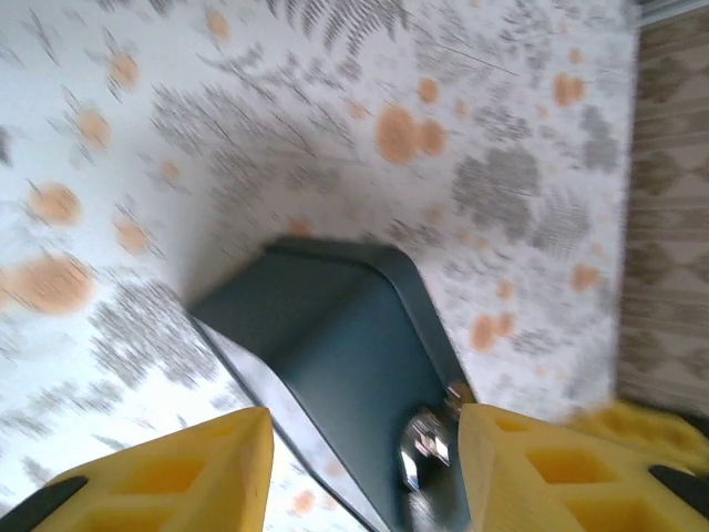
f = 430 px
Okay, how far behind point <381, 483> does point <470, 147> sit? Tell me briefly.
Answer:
From the camera, point <470, 147> is more distant than point <381, 483> by 22.0 centimetres.
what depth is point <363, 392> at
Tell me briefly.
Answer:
In camera coordinates, point <363, 392> has a depth of 17.8 centimetres.
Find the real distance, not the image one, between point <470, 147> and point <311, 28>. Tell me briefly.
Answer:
In the real scene, point <470, 147> and point <311, 28> are separated by 18.7 centimetres, point to point.
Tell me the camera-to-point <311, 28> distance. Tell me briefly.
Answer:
From the viewpoint of this photo, point <311, 28> is 29.2 centimetres away.
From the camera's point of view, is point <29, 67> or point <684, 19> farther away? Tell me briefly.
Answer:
Of point <684, 19> and point <29, 67>, the one farther from the camera is point <684, 19>.
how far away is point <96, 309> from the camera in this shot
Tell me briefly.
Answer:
From where the picture was taken, point <96, 309> is about 22.5 centimetres away.
